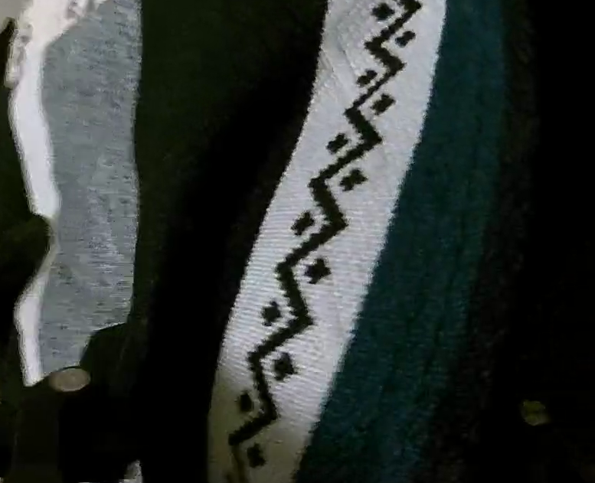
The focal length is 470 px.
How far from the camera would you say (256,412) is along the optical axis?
84 millimetres

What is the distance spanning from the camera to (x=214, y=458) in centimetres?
9.0

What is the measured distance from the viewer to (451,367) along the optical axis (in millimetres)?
68

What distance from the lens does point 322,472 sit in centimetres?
7.6

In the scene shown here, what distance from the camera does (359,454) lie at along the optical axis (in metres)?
0.073

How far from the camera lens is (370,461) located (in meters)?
0.072

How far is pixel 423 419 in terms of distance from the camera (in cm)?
6.8

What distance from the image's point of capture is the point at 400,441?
70mm
